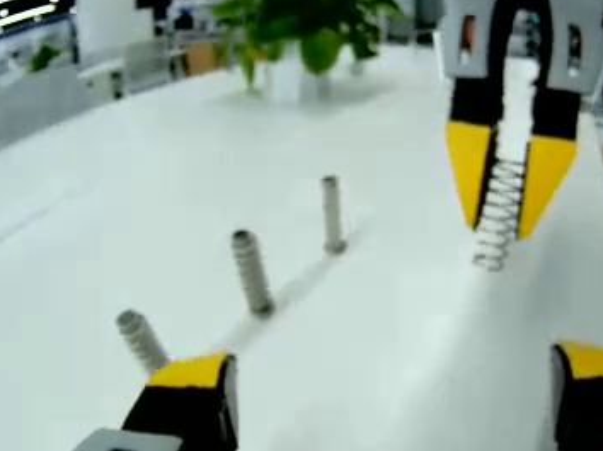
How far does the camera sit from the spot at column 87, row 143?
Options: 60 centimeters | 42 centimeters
60 centimeters
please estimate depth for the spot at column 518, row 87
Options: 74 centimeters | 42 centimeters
74 centimeters
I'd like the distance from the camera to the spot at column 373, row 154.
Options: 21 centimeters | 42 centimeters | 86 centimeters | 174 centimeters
42 centimeters
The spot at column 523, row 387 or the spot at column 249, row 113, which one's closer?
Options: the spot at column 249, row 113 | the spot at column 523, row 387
the spot at column 523, row 387
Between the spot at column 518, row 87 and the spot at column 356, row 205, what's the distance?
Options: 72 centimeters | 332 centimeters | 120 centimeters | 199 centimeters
72 centimeters
